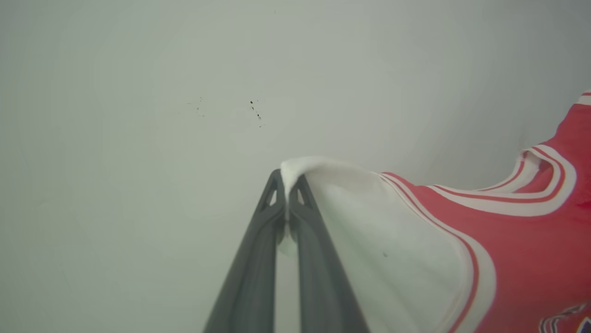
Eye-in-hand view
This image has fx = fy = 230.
Give the 3D distance separating point x=126, y=77 and point x=172, y=68. A rough figure will do.
Around 8 centimeters
Point x=63, y=97 and point x=157, y=29: distance? A rough figure will do.
Around 20 centimeters
From the viewpoint of this shot, is point x=235, y=38 under 60 centimeters away?
Yep
Camera distance of point x=68, y=98? A rough figure will do.
Around 37 centimeters
Point x=126, y=77 is how far from the camera? A rough figure will do.
Around 39 centimeters
How do point x=172, y=68 and point x=306, y=41 compare, which is closer to the camera?
Point x=172, y=68
Point x=157, y=29 is how far from the camera? A rough figure will do.
Around 40 centimeters
For the log: distance between point x=68, y=98 and point x=306, y=41? A rough figure will do.
Around 46 centimeters
